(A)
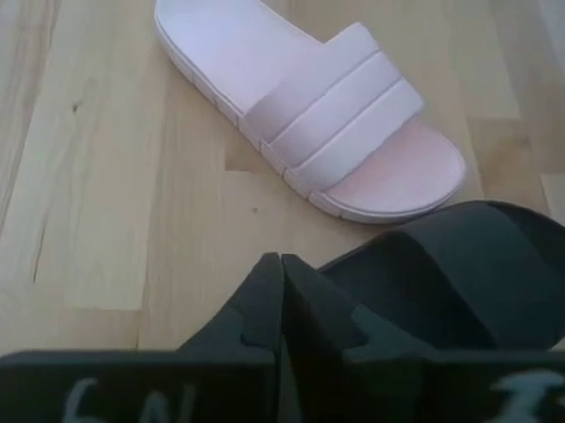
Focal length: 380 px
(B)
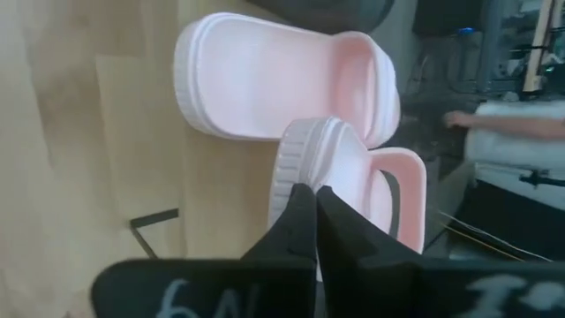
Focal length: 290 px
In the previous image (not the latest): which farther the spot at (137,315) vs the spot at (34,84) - the spot at (34,84)
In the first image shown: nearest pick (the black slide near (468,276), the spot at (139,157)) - the black slide near (468,276)
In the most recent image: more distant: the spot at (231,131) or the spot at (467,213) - the spot at (467,213)
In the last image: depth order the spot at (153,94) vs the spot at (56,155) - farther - the spot at (153,94)
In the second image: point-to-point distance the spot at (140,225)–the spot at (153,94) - 5.7 inches
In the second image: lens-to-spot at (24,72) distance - 9.2 inches
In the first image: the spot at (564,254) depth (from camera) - 9.3 inches
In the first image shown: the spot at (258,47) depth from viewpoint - 10.5 inches
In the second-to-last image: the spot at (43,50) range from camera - 10.9 inches
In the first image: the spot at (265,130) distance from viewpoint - 9.3 inches
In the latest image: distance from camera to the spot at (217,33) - 7.4 inches
